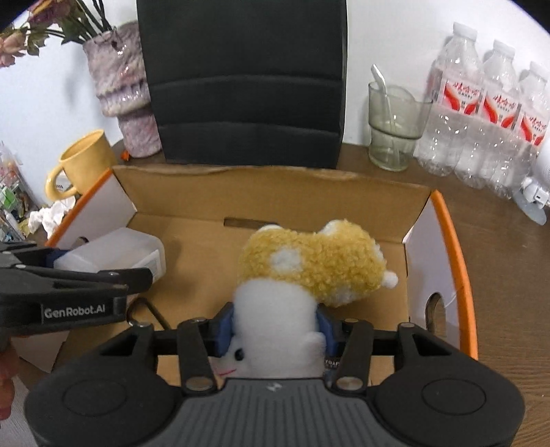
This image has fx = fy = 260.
| depth reading for the point at [409, 217] | 8.0 inches |
| camera depth of the point at [212, 151] | 12.8 inches |
| depth to the point at [486, 238] | 9.1 inches |
| estimated depth of the point at [354, 153] | 13.7 inches |
| front-most of the point at [70, 353], the point at [439, 160] | the point at [70, 353] |
| the point at [455, 74] camera range | 7.6 inches |
| line length the point at [486, 238] to the point at [70, 353] | 18.7 inches |
